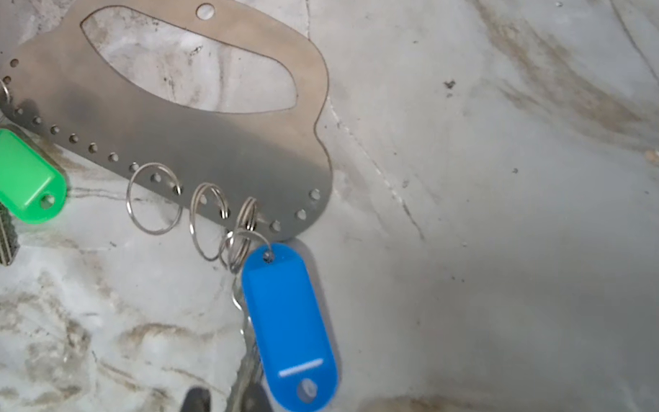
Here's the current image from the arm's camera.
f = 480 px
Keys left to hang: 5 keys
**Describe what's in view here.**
A flat metal plate with a handle cutout and a row of small holes lies on a marble-patterned surface. Metal rings hang from some of the holes, and there are keys along with a blue and a green plastic tag. The right side of the surface is mostly clear.

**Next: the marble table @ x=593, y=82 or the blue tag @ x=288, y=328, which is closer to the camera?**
blue tag

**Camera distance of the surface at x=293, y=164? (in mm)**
179

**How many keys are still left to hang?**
5 keys

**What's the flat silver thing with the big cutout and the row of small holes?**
It's a metal key holder plate with a handle opening.

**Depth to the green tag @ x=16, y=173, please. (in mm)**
169

